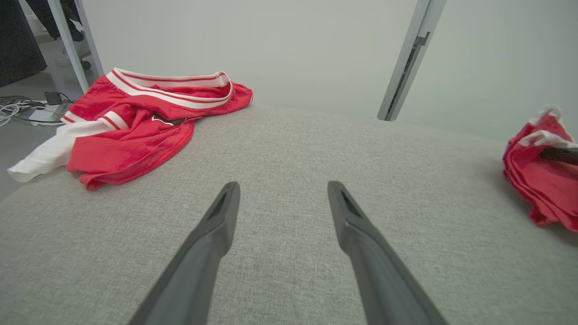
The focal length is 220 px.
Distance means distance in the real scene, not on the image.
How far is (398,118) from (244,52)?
55.8 centimetres

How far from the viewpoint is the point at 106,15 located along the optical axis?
65.8 cm

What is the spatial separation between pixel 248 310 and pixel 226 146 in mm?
195

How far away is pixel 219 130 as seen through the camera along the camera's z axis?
31.9 cm

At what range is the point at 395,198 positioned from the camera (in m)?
0.230

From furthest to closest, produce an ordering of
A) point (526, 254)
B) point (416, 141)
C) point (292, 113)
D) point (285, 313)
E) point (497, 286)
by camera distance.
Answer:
point (292, 113), point (416, 141), point (526, 254), point (497, 286), point (285, 313)

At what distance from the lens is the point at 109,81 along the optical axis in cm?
28.3

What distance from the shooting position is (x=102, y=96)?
0.917 feet

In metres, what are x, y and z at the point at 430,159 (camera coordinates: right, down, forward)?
(0.195, -0.017, 0.300)

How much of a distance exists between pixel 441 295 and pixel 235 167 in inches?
8.63

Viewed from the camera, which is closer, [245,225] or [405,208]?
[245,225]

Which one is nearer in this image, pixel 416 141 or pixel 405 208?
pixel 405 208

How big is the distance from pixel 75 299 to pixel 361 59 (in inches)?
30.17

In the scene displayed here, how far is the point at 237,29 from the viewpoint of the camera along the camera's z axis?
0.654 m

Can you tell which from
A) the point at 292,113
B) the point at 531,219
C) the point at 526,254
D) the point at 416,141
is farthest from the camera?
the point at 292,113

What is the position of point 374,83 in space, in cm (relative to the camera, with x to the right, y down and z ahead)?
(27.2, -28.2, 69.9)

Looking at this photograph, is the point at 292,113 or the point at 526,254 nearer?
the point at 526,254

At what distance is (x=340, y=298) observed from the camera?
0.153 meters

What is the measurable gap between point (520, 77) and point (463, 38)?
9.20 inches

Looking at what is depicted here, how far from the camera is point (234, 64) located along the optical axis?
715 mm

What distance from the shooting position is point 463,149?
1.124ft

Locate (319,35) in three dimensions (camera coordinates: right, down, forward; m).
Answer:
(0.090, -0.397, 0.637)

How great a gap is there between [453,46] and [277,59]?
1.675ft
